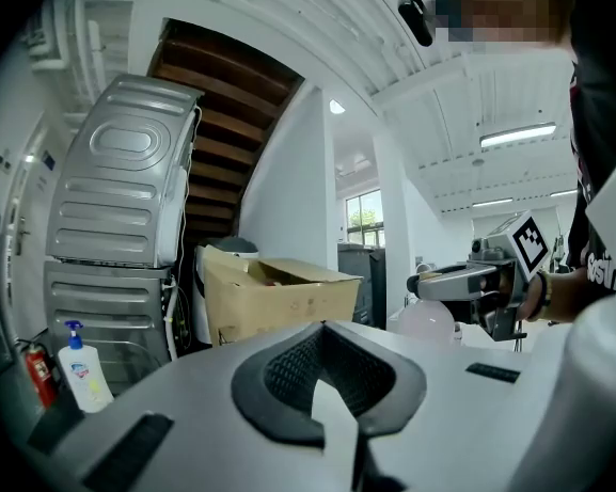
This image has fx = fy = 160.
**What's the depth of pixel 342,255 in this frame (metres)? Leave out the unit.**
1.18

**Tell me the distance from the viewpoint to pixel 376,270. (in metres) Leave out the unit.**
1.65

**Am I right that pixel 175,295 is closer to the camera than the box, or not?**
no

